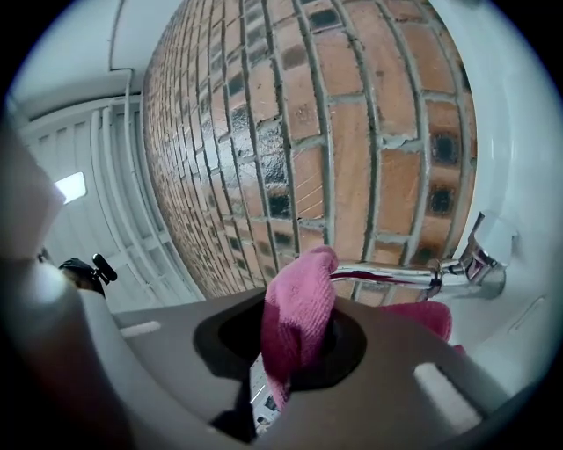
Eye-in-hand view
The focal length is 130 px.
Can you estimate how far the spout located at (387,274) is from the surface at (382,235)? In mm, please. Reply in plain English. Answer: 77 millimetres or so.
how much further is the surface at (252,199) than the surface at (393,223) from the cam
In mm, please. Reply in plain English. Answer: Around 116 millimetres deeper.
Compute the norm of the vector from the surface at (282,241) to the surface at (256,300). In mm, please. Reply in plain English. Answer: Just about 181 millimetres.
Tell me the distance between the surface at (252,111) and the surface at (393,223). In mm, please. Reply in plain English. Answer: The distance is about 276 millimetres.
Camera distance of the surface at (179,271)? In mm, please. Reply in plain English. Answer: Somewhere near 1184 millimetres.
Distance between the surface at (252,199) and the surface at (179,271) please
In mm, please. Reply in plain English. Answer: It's about 1523 millimetres.
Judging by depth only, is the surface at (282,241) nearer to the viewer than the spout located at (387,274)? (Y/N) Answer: N
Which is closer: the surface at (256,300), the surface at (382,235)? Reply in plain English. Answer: Pretty sure it's the surface at (256,300).
